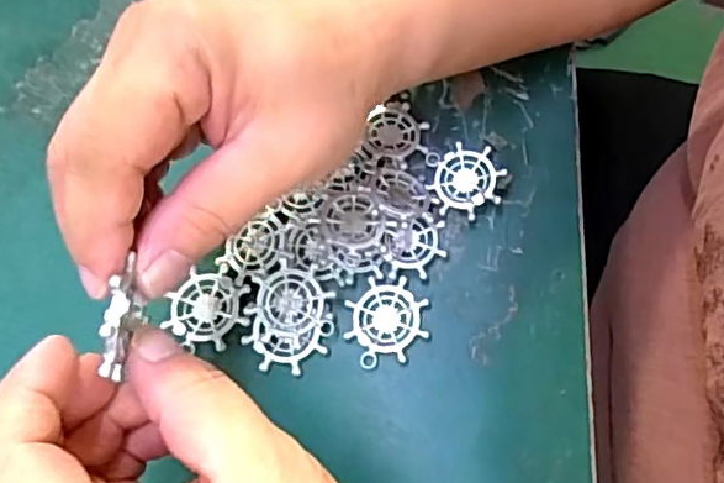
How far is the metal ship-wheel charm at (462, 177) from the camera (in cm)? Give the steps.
Edge pixels: (428, 186), (503, 186)
Real size ≈ 3.1 cm
Size in pixels = 503 - 428 = 75 px
Focal length ≈ 690 px
Distance from the camera = focal length · real size / size in pixels = 690 · 3.1 / 75 = 28.5 cm
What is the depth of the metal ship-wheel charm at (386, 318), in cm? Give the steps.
Edge pixels: (372, 284), (372, 369)
Real size ≈ 3.3 cm
Size in pixels = 369 - 284 = 85 px
Distance from the camera = focal length · real size / size in pixels = 690 · 3.3 / 85 = 26.8 cm
